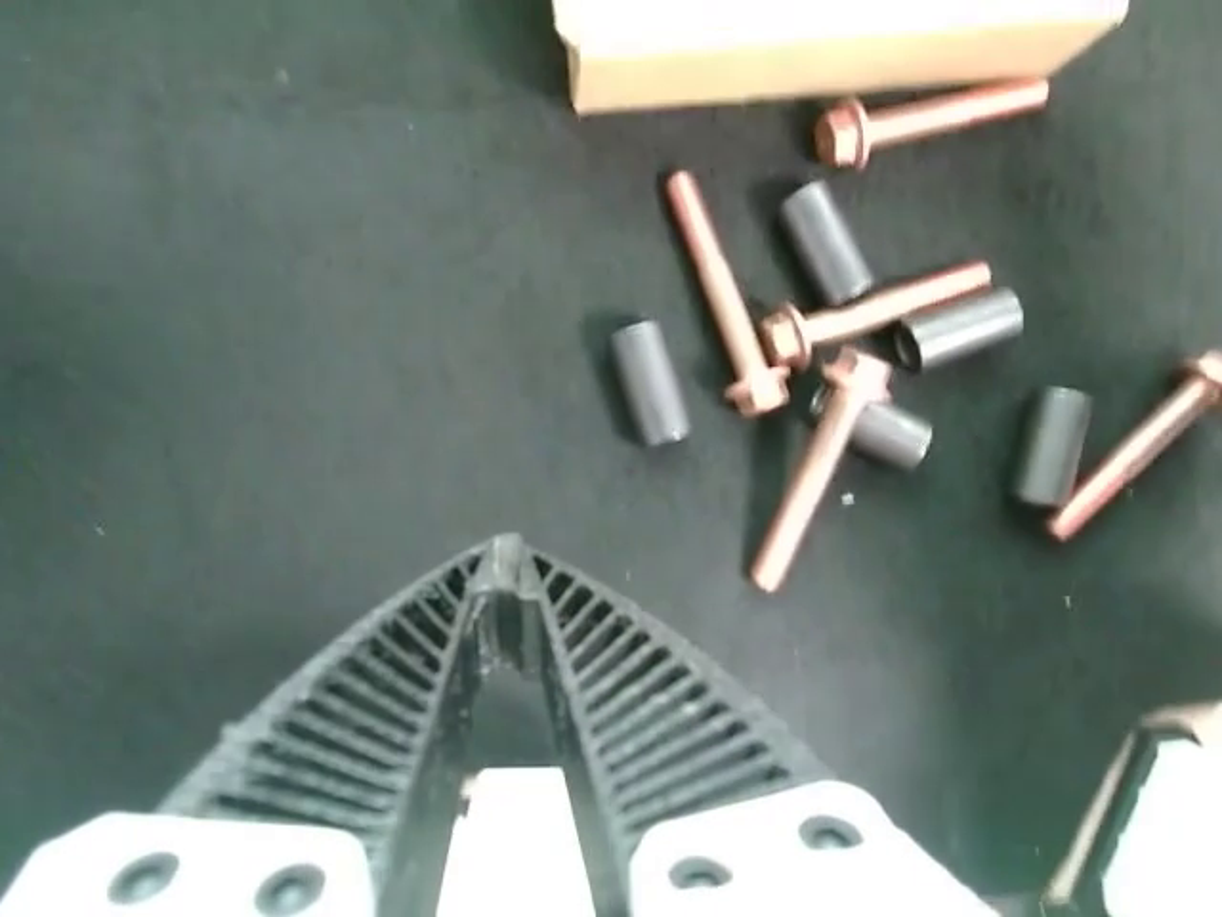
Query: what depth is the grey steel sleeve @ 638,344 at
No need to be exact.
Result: roughly 24 centimeters
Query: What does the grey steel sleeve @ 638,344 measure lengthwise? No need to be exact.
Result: roughly 3 centimeters
